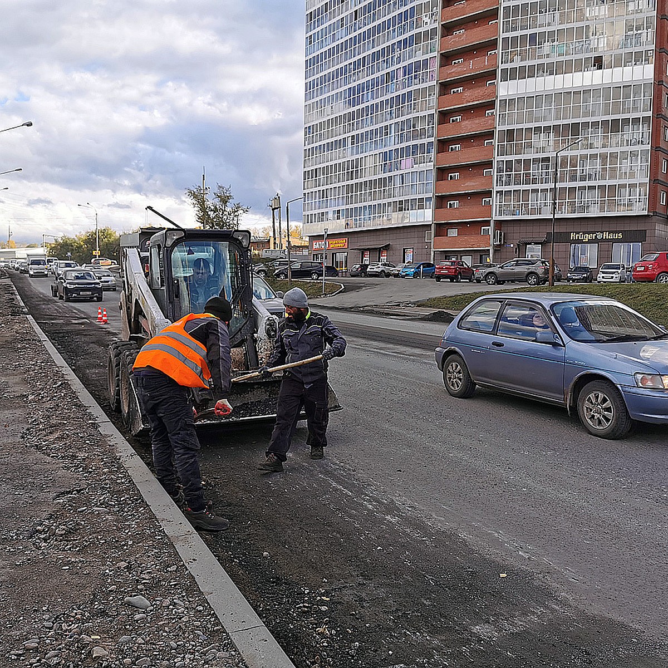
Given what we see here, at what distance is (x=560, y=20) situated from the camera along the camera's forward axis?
63.2 m

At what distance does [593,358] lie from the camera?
25.5 ft

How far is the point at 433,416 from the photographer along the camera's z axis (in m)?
8.80

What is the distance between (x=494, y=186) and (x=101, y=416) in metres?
62.8

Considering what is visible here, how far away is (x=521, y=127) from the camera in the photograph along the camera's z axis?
213 ft

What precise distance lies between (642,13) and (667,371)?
209ft

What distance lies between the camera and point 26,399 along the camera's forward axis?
954 centimetres

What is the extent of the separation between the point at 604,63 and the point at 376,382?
60593 mm

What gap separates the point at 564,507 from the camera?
18.1 ft

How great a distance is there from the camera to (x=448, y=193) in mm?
71062

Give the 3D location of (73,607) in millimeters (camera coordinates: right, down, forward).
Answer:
(-1458, 1530, 3791)

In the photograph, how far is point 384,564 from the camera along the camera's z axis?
4.49 m

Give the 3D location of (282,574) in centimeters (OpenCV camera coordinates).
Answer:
(-33, 155, 437)

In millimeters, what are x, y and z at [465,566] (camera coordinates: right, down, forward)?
(865, 1528, 4457)

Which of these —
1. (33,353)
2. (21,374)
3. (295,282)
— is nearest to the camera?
(21,374)

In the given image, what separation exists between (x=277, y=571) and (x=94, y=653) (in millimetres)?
1345

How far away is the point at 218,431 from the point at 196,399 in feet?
6.76

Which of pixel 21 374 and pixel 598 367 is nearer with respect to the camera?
pixel 598 367

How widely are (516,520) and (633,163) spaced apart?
61778mm

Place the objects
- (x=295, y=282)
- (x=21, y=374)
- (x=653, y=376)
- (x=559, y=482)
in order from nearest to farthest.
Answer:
(x=559, y=482) → (x=653, y=376) → (x=21, y=374) → (x=295, y=282)

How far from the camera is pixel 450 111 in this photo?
71.9 meters

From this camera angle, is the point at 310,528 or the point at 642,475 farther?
the point at 642,475

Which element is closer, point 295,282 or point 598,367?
point 598,367
